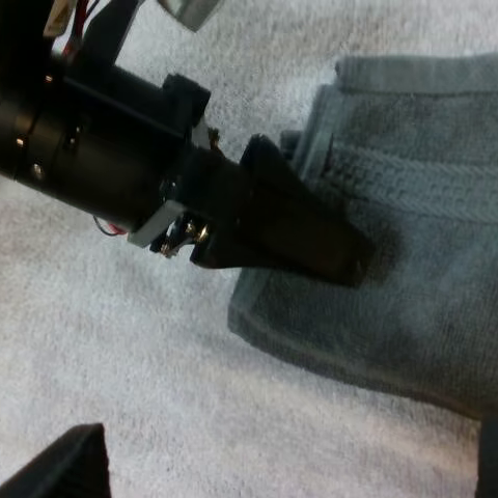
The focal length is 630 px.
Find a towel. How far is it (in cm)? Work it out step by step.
Position in the image: (459, 259)
Edge pixels: (377, 389), (469, 57)
Apparent size = √((469 - 377)² + (389 - 57)²) = 345 px
Real size ≈ 17.1 cm
Distance from the camera = focal length · real size / apparent size = 630 · 17.1 / 345 = 31.2 cm
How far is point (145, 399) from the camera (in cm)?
37.1
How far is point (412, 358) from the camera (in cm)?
29.8
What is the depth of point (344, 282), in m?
0.300
